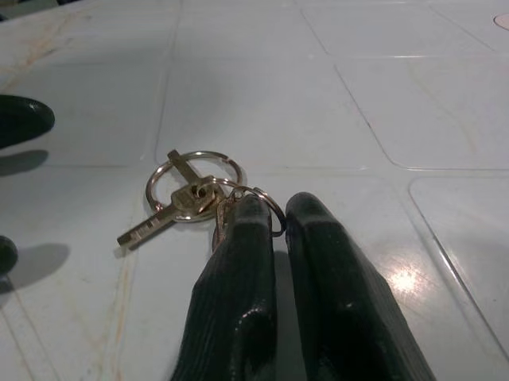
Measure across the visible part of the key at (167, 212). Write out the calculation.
Real size ≈ 3.7 cm
Opposite edges: (117, 240), (211, 189)
Size in pixels = √((211 − 117)² + (240 − 189)²) = 107 px
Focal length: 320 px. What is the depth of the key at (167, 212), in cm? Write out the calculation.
Distance from the camera = focal length × real size / size in pixels = 320 × 3.7 / 107 = 11.1 cm
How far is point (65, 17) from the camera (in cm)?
27.8
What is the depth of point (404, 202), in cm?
12.3
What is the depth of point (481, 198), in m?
0.123
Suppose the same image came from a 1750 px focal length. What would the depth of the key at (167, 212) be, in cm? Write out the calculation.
Distance from the camera = focal length × real size / size in pixels = 1750 × 3.7 / 107 = 60.5 cm
